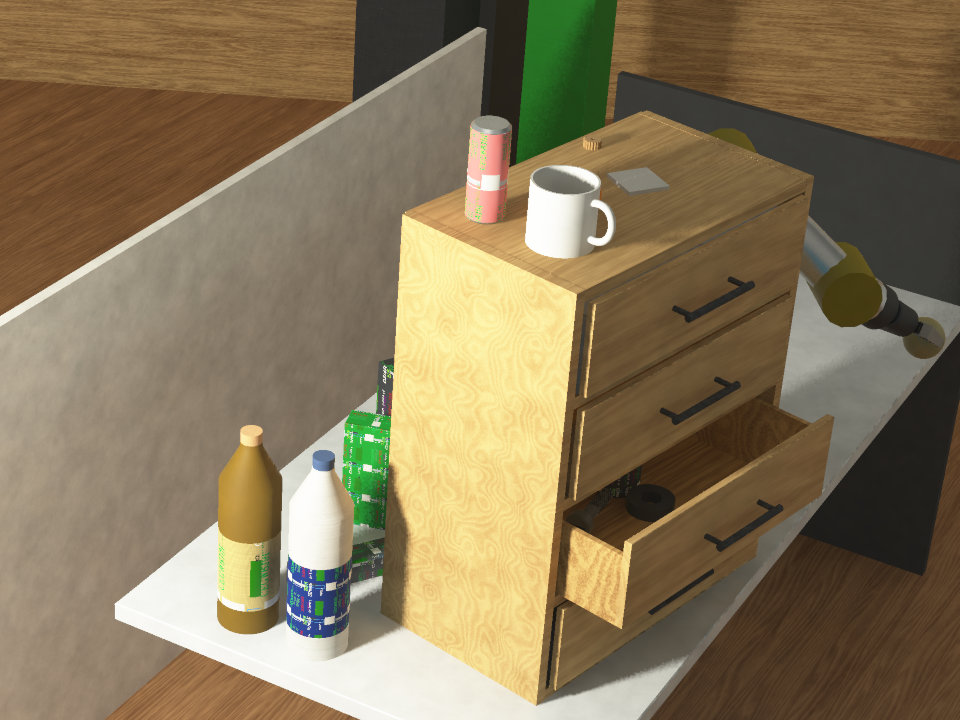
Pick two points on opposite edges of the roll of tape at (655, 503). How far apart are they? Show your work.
Physical span ≈ 6.9 cm
Edges: (626, 503), (674, 503)
Span in pixels = 674 − 626 = 48 px
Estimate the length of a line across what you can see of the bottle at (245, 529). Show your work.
Physical span ≈ 8.5 cm
Edges: (218, 529), (280, 530)
Span in pixels = √((280 − 218)² + (530 − 529)²) = 62 px
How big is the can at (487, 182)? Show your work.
Physical span ≈ 14.1 cm
Edges: (484, 224), (492, 116)
Span in pixels = √((492 − 484)² + (224 − 116)²) = 108 px
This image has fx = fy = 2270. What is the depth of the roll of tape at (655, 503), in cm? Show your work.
Depth = focal length × physical span / span in pixels = 2270 × 6.9 / 48 = 326.3 cm
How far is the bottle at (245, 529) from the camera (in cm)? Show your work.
Depth = focal length × physical span / span in pixels = 2270 × 8.5 / 62 = 311.2 cm
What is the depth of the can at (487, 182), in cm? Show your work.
Depth = focal length × physical span / span in pixels = 2270 × 14.1 / 108 = 296.4 cm
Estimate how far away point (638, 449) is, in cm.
302.8
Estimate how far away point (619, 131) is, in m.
3.229
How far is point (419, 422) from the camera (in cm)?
306.6
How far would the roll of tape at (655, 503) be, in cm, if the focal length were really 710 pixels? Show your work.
Depth = focal length × physical span / span in pixels = 710 × 6.9 / 48 = 102.1 cm
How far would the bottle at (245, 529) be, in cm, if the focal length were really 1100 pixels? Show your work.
Depth = focal length × physical span / span in pixels = 1100 × 8.5 / 62 = 150.8 cm
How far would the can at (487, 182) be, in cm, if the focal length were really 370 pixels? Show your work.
Depth = focal length × physical span / span in pixels = 370 × 14.1 / 108 = 48.3 cm
